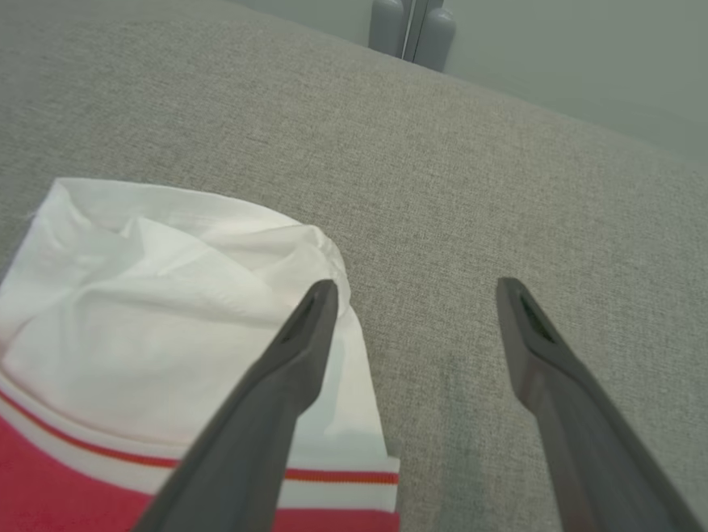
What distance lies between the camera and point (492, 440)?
156mm

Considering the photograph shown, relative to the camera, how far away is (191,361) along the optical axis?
0.137 metres

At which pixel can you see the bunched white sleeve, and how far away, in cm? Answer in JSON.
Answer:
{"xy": [151, 307], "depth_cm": 13.6}

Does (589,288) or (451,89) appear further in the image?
(451,89)

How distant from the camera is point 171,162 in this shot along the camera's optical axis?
19.4cm

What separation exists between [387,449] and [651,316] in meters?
0.150

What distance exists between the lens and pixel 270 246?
0.518 feet

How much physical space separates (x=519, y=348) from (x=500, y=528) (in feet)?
0.329

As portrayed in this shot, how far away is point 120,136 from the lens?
198 millimetres

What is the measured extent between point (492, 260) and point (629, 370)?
0.268 feet

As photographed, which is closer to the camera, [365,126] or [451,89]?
[365,126]

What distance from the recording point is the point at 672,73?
42.3 centimetres

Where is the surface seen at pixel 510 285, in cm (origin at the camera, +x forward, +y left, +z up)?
(10.1, -4.1, -0.5)

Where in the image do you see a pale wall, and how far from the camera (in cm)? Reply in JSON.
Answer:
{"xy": [692, 48], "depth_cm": 39.2}

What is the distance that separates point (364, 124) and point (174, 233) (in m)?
0.125

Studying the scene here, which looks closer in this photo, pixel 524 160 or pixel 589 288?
pixel 589 288

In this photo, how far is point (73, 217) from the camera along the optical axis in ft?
0.428

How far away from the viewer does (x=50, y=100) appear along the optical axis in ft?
0.667

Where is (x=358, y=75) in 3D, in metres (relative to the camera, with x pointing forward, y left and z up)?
(0.247, -0.003, 0.119)
